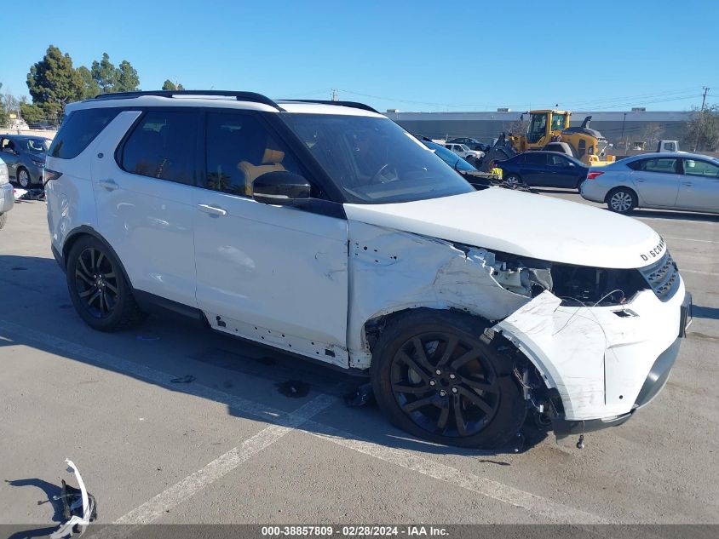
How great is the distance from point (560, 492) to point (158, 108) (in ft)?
13.0

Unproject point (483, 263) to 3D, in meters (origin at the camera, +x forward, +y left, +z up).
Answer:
(3.06, -0.66, 0.03)

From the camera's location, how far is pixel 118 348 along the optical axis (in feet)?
15.9

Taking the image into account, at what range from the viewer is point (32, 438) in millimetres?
3465

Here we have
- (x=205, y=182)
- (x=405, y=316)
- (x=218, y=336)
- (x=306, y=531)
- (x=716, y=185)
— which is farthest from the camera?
(x=716, y=185)

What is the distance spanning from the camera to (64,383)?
4202 millimetres

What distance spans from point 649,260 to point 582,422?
41.0 inches

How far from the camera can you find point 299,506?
2857 mm

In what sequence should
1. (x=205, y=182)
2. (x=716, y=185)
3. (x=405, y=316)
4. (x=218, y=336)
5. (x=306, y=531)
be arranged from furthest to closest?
(x=716, y=185)
(x=218, y=336)
(x=205, y=182)
(x=405, y=316)
(x=306, y=531)

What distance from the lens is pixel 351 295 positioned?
11.4 feet

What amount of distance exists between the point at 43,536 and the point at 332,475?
4.59 feet

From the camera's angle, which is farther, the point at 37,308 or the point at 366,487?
the point at 37,308

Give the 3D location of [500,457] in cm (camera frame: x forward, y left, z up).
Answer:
(329, -81, -108)

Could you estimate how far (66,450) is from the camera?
3.33 metres

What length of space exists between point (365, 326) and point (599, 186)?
42.8ft

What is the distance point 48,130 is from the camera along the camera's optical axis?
143 ft

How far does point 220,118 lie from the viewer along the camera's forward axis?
418 centimetres

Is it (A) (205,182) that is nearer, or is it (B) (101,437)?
(B) (101,437)

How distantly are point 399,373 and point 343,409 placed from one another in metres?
0.62

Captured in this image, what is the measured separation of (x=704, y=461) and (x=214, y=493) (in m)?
2.74

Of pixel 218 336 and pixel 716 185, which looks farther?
pixel 716 185

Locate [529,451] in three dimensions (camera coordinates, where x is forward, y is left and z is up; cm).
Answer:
(337, -100, -107)

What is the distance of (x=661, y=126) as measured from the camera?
66.8m
